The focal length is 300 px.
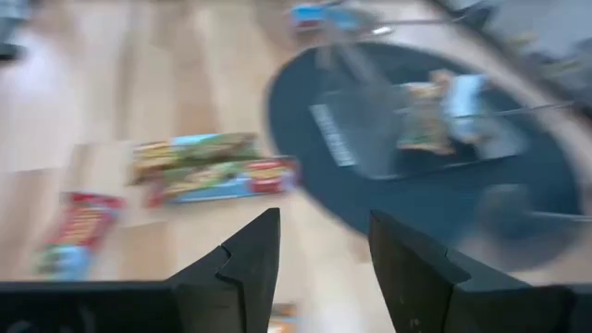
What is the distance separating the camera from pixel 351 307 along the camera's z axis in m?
0.216

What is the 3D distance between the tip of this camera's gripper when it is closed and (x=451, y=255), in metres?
0.047

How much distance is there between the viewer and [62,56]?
373 millimetres

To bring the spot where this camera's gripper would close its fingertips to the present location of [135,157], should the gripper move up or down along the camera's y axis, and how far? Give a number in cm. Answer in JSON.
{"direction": "up", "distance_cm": 2.8}

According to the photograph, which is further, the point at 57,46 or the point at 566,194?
the point at 57,46

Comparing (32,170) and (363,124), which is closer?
(32,170)

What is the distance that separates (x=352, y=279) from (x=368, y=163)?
0.414ft

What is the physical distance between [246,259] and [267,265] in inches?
0.62

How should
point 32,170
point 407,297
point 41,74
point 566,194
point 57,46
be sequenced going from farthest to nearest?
point 57,46
point 41,74
point 566,194
point 32,170
point 407,297

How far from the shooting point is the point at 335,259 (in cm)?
24.0

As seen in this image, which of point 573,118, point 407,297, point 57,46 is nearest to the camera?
point 407,297

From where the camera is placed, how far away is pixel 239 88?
37.4 centimetres

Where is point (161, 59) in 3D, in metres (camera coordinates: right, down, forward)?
(-0.179, -0.144, 0.395)

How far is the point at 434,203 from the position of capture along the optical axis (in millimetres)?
287

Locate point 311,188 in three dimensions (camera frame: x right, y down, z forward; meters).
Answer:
(0.014, 0.018, 0.282)

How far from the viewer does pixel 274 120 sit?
13.37 inches

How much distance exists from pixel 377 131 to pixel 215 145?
0.601ft

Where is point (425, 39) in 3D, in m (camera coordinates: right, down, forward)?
(0.232, -0.233, 0.536)

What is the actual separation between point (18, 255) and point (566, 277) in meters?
0.431

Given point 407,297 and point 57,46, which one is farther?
point 57,46

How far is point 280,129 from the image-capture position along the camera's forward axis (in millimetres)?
333

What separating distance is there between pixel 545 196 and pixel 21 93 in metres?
0.569

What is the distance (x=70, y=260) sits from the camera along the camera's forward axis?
0.196m

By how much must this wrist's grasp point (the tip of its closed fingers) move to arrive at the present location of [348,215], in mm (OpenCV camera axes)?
(35, 23, 158)

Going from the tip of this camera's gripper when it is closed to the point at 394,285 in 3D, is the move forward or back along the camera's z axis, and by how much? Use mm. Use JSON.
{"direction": "back", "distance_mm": 26}

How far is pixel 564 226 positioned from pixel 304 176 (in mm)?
258

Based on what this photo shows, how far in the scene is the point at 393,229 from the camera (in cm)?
8.5
